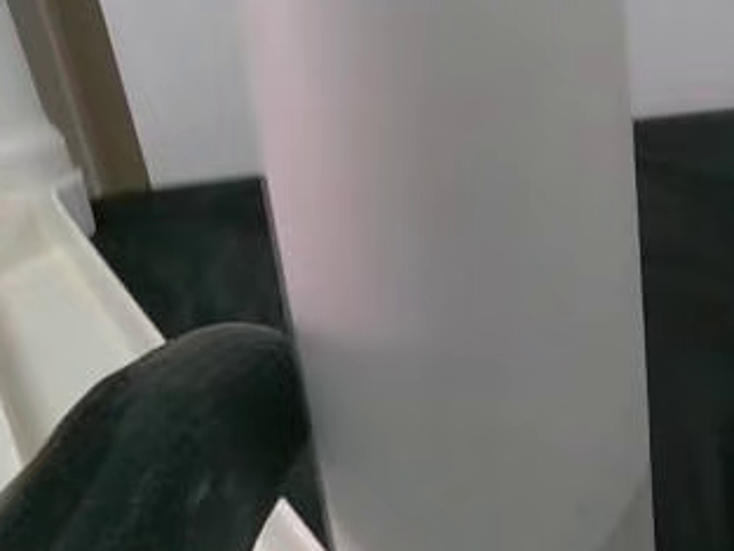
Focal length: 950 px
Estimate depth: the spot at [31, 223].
~0.507 m
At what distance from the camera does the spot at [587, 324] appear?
~0.088 m
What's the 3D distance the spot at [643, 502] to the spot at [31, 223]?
~0.456 m
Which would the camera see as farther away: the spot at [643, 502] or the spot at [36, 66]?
the spot at [36, 66]
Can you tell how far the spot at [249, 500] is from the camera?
~0.080 m
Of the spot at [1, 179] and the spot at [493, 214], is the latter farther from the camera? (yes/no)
no
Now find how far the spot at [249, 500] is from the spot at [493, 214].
~0.031 m
